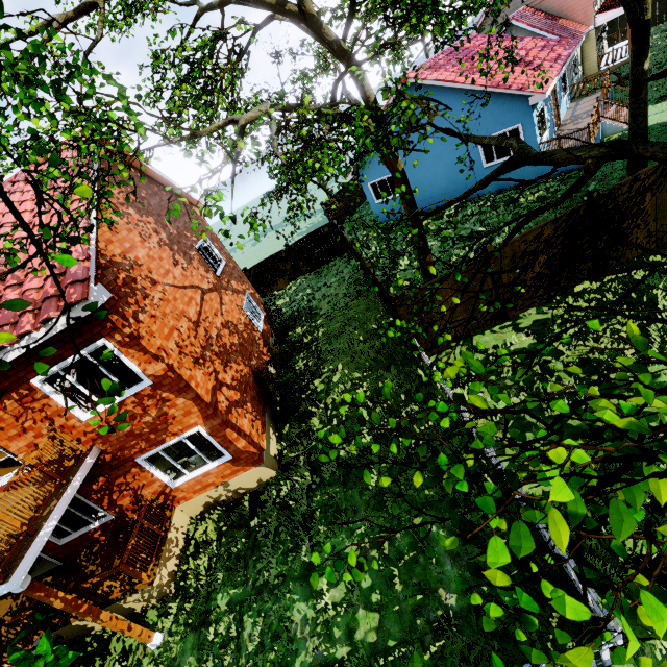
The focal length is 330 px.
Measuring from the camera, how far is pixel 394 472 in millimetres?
8039

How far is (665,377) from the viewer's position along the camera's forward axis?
22.3ft

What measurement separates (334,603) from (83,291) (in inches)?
297

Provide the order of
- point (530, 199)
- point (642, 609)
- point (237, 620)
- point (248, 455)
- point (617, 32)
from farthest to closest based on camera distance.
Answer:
point (617, 32) → point (530, 199) → point (248, 455) → point (237, 620) → point (642, 609)

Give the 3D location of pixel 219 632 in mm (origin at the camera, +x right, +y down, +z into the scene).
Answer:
(-2439, 6383, 7129)

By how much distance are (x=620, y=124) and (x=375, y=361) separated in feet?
57.5

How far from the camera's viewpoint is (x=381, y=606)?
20.1 feet

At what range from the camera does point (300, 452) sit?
988 cm

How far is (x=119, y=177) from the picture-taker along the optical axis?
9.77 m

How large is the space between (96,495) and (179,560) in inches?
112

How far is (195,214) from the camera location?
14422 millimetres

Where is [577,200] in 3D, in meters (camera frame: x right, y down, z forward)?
(9.86, -5.36, 13.46)

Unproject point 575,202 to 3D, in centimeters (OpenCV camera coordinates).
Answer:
(972, -525, 1338)

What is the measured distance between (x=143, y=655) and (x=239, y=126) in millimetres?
11593

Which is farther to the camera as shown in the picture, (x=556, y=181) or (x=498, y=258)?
(x=556, y=181)

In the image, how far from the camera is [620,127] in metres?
16.3

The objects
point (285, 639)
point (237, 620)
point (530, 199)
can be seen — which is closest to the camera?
point (285, 639)

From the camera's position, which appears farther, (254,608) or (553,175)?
(553,175)

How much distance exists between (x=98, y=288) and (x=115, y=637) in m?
8.64

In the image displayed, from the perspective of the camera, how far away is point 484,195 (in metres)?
18.0

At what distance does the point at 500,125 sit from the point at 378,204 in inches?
323

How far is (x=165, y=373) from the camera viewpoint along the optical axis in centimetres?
754

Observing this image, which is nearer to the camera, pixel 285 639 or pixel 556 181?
pixel 285 639
